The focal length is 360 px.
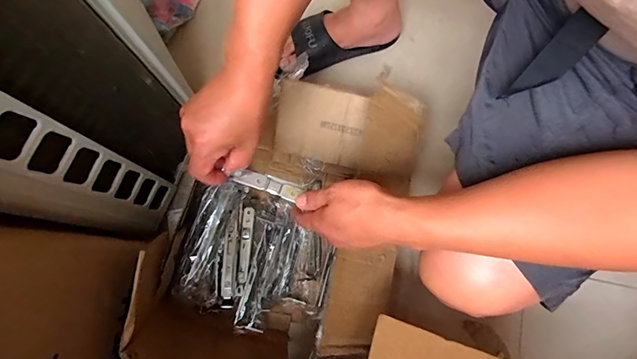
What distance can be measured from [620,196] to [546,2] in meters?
0.226

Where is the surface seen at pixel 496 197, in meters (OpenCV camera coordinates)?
(0.160, 0.016, 0.325)

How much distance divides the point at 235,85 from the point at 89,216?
29.8cm

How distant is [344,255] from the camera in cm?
51.0

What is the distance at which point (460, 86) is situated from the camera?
77.8 cm

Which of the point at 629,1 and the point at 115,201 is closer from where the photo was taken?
the point at 629,1

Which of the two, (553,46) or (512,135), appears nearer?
(553,46)

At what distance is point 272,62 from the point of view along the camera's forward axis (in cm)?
39.0

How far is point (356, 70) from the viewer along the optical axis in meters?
0.785

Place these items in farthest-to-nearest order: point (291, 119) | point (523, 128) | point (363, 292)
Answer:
1. point (291, 119)
2. point (363, 292)
3. point (523, 128)

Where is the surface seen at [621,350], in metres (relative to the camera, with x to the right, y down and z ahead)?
(0.550, 0.310, 0.655)

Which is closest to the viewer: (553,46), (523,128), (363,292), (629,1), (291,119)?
(629,1)

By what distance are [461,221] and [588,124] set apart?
16.9cm

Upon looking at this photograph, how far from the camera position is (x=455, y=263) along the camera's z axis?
39.1 cm

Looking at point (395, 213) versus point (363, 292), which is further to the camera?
point (363, 292)

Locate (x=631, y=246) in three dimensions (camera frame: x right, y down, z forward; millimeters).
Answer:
(236, 51, 272)

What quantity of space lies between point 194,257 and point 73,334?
0.706 ft

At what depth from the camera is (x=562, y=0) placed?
1.169 feet

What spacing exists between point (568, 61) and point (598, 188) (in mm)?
134

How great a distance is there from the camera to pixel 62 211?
45.5 centimetres

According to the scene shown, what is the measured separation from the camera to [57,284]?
0.380 metres

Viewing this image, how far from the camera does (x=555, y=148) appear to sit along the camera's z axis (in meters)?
0.371

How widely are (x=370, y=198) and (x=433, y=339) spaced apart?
0.678 ft
